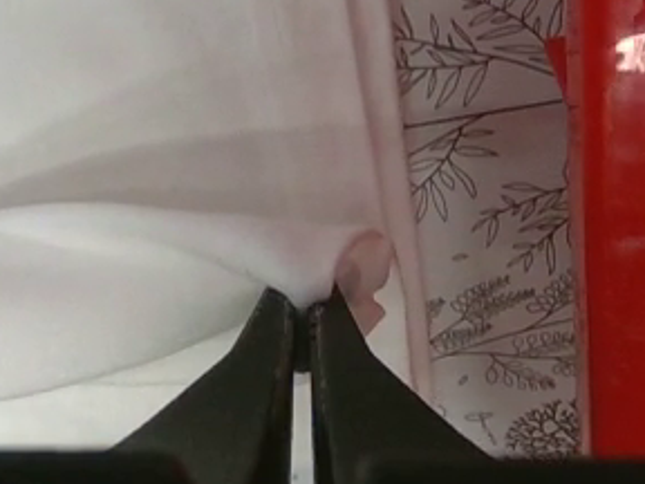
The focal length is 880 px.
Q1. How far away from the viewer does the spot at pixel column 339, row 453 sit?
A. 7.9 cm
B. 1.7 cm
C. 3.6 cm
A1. A.

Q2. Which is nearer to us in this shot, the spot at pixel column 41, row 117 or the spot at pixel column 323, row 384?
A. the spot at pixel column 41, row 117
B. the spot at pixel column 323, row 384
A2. B.

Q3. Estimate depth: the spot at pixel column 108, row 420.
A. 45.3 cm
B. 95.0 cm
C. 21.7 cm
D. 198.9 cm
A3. C.

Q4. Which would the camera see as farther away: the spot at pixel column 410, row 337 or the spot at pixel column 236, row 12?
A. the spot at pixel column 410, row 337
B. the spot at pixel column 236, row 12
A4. A.

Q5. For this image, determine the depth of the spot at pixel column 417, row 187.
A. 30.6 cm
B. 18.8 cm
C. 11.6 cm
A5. B.

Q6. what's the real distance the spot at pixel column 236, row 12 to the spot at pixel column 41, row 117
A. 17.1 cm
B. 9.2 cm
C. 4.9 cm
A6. C.

